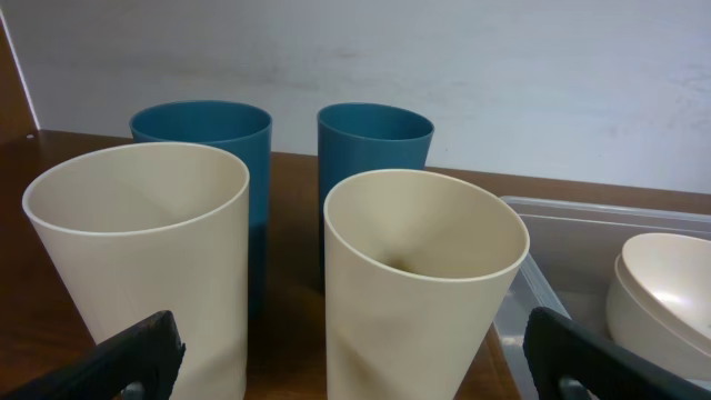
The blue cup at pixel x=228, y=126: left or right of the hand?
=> Left.
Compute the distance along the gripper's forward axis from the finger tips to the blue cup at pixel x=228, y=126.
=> 212 mm.
